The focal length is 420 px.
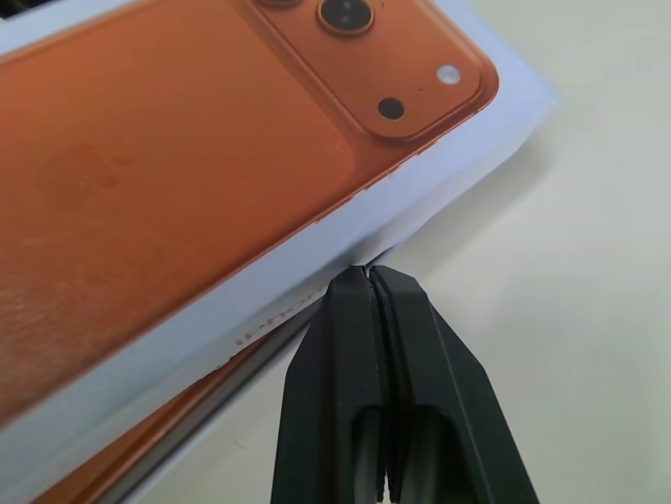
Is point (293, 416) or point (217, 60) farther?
point (217, 60)

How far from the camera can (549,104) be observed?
0.368 ft

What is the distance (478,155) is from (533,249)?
5.8 cm

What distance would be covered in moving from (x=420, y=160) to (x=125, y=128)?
6.8 cm

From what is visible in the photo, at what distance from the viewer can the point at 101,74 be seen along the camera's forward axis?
0.318 feet

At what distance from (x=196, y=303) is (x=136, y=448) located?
0.042m

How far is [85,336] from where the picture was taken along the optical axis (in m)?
0.078

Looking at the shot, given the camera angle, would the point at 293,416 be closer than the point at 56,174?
Yes

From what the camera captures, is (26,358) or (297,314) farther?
(297,314)

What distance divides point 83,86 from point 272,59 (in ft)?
0.147

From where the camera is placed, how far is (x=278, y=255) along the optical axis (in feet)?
0.284

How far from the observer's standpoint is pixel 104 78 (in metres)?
0.097

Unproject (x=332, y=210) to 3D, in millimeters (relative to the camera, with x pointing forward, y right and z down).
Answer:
(91, 1, -9)

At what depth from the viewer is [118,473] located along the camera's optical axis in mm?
94

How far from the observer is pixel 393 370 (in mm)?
64

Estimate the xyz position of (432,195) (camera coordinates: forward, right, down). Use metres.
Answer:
(0.097, 0.024, -0.013)

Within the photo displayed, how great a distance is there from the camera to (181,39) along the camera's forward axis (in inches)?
4.02

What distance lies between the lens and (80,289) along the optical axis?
81mm

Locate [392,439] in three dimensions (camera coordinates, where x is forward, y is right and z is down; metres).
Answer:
(0.062, 0.009, 0.028)
